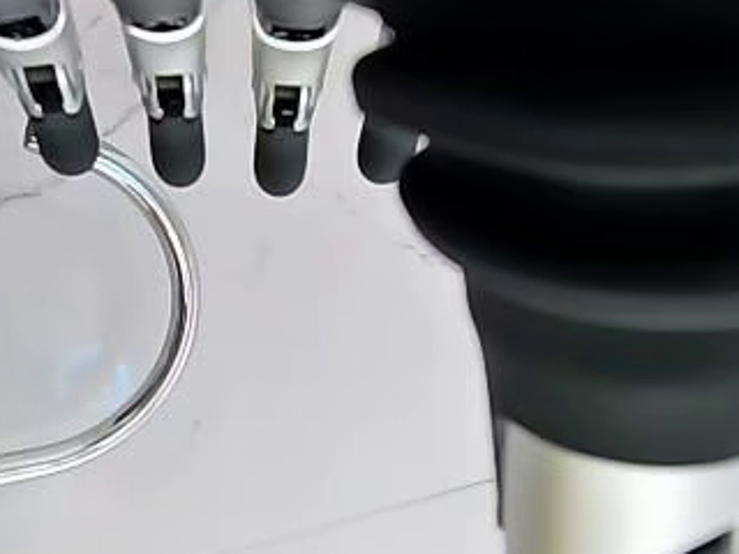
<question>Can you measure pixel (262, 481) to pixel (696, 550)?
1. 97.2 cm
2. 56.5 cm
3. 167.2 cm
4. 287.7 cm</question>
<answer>2.</answer>
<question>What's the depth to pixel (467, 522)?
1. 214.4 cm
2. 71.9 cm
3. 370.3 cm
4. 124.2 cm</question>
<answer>2.</answer>
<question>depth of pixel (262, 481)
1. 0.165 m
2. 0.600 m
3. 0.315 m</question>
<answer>2.</answer>
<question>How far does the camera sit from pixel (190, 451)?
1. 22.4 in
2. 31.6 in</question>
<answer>1.</answer>
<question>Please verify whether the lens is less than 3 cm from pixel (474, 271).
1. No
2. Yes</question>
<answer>1.</answer>
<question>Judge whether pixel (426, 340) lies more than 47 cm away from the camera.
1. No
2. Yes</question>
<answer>2.</answer>
